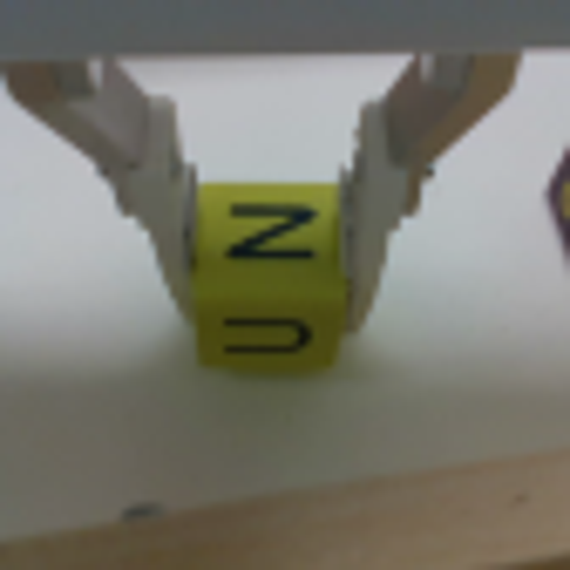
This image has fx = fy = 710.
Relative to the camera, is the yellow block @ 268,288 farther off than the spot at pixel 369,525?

Yes.

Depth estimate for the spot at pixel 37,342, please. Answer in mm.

Estimated at 192 millimetres.

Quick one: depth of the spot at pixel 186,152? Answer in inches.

Maybe 9.1 inches.

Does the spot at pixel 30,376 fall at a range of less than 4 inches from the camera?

No.

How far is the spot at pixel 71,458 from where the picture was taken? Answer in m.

Its depth is about 0.176 metres.

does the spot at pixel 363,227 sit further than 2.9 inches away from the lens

Yes.

